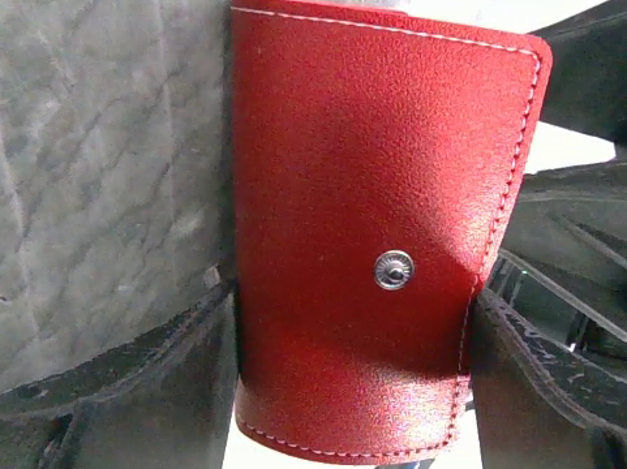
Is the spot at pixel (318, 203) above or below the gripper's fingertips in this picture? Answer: Above.
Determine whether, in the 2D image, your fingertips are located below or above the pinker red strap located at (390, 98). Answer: Below.
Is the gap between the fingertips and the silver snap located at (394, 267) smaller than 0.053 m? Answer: yes
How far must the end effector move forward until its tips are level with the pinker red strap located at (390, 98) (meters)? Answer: Approximately 0.010 m.
